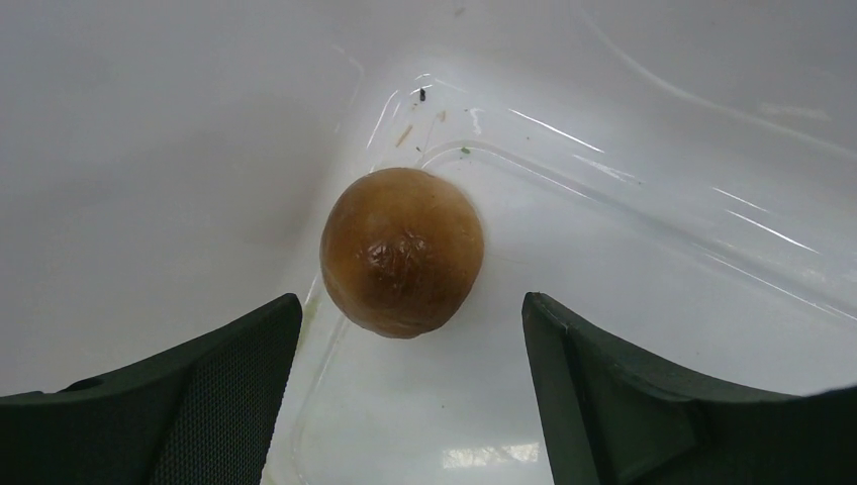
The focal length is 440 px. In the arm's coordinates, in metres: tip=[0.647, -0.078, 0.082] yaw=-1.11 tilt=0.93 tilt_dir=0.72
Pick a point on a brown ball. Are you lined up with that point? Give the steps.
Brown ball: at (401, 254)
Going straight down, the gripper lands at: (440, 294)
Error right in the picture: about -0.013 m
Error up in the picture: about 0.017 m
Picture right, in the arm's axes = (cos(yaw), sin(yaw)) = (cos(-1.11), sin(-1.11)) = (0.445, -0.896)
Picture up, in the arm's axes = (-sin(yaw), cos(yaw)) = (0.896, 0.445)
Move = error right * picture right + error up * picture up = -0.013 * (0.445, -0.896) + 0.017 * (0.896, 0.445) = (0.009, 0.019) m
New position = tip + move = (0.647, -0.078) + (0.009, 0.019) = (0.656, -0.059) m
Distance to move = sqrt(0.009^2 + 0.019^2) = 0.021 m
Lined up (within 0.02 m)? 0.021 >= 0.02, so no
